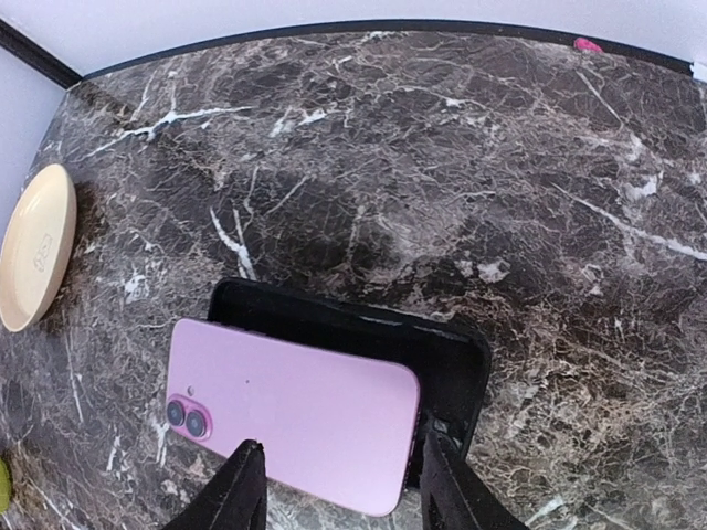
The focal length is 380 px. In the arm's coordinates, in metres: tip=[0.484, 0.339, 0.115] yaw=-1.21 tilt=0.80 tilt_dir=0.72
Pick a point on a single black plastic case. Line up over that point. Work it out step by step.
Single black plastic case: pixel (453, 359)
Going straight down, the gripper lands at: (390, 431)
Offset right in the image ≈ 0.026 m
Offset up in the image ≈ 0.029 m
Image right, in the arm's axes = (cos(yaw), sin(yaw)) = (cos(-1.21), sin(-1.21)) = (0.353, -0.936)
Image up, in the arm's axes = (-sin(yaw), cos(yaw)) = (0.936, 0.353)
Move = offset right × image right + offset up × image up = 0.026 × (0.353, -0.936) + 0.029 × (0.936, 0.353) = (0.036, -0.014) m
Goal = tip + move = (0.484, 0.339) + (0.036, -0.014) = (0.520, 0.325) m
Length of the move = √(0.036² + (-0.014)²) = 0.039 m
Lined up before the move (within 0.02 m)? 0.039 ≥ 0.02, so no
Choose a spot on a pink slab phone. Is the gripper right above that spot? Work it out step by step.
Pink slab phone: pixel (293, 415)
Going straight down, the gripper lands at: (390, 431)
Offset right in the image ≈ -0.045 m
Offset up in the image ≈ 0.004 m
Image right, in the arm's axes = (cos(yaw), sin(yaw)) = (cos(-1.21), sin(-1.21)) = (0.353, -0.936)
Image up, in the arm's axes = (-sin(yaw), cos(yaw)) = (0.936, 0.353)
Move = offset right × image right + offset up × image up = -0.045 × (0.353, -0.936) + 0.004 × (0.936, 0.353) = (-0.012, 0.044) m
Goal = tip + move = (0.484, 0.339) + (-0.012, 0.044) = (0.472, 0.383) m
Length of the move = √((-0.012)² + 0.044²) = 0.046 m
Lined up (within 0.02 m)? 0.046 ≥ 0.02, so no
